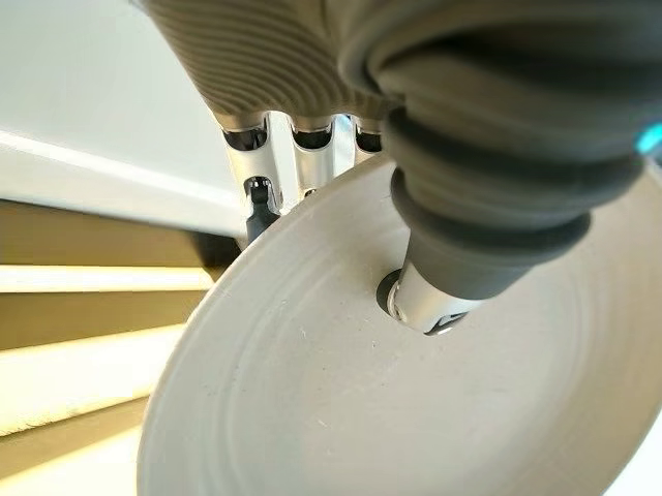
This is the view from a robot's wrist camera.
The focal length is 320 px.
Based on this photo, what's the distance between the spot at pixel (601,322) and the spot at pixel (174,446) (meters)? approx 0.188 m
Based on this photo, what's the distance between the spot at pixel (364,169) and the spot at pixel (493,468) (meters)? approx 0.178 m
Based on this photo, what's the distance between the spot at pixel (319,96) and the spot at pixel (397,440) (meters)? approx 0.153 m
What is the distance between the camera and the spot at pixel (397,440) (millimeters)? Approximately 158 mm.
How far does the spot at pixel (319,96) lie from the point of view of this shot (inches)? Maybe 3.1 in.
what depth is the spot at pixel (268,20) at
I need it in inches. About 2.4 in.
